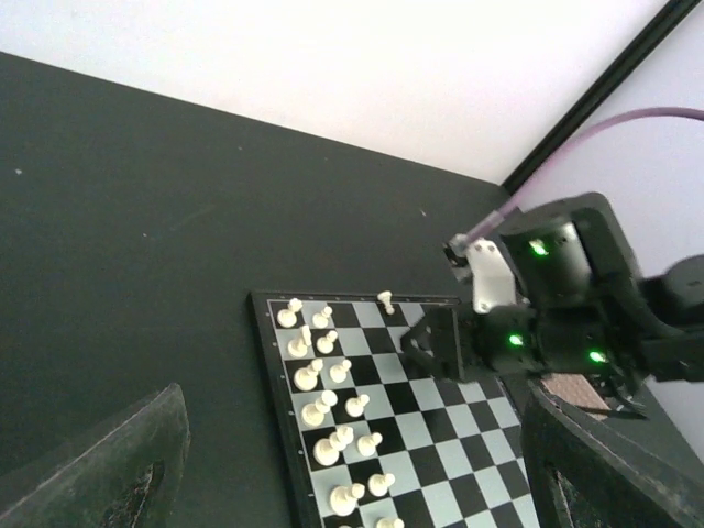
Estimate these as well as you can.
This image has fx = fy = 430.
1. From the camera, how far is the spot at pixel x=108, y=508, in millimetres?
67 mm
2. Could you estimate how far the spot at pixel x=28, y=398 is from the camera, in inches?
11.0 in
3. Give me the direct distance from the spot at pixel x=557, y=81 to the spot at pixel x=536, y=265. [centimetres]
66.3 cm
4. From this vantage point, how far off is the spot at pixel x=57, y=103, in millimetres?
463 mm
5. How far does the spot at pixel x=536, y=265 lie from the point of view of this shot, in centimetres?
28.1 cm
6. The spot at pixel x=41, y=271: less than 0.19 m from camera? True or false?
false
